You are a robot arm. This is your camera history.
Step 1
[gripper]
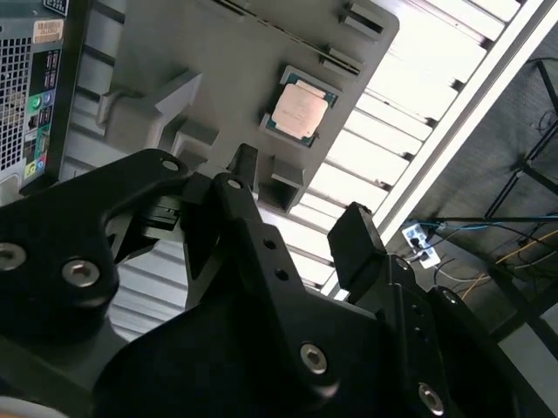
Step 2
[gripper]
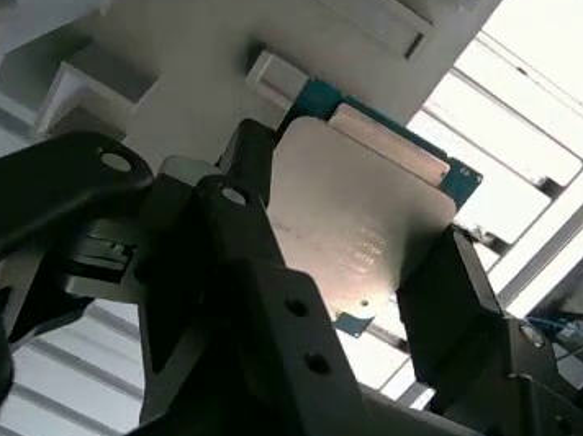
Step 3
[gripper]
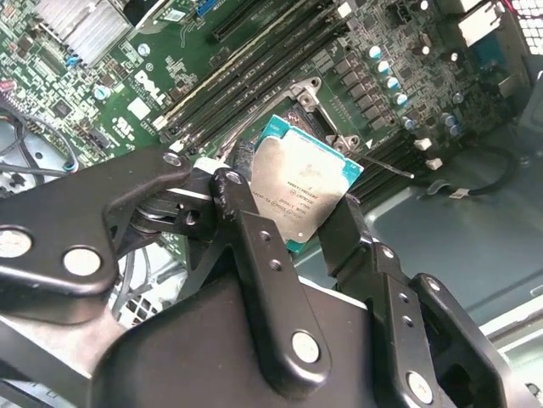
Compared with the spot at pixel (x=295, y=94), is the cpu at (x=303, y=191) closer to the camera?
yes

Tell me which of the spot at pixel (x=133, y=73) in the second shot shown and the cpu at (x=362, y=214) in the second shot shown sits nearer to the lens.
the cpu at (x=362, y=214) in the second shot shown

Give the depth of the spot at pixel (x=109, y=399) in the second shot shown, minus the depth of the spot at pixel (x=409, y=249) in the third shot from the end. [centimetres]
-103.2 cm

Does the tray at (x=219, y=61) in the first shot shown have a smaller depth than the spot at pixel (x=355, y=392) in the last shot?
no

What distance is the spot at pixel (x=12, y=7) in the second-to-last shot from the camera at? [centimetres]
16.0 cm

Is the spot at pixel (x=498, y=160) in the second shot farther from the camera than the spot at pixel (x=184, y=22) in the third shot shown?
yes

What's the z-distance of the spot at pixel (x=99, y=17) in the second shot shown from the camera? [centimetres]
28.7 cm

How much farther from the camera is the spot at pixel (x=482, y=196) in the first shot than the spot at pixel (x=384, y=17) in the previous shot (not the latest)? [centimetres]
102.2 cm

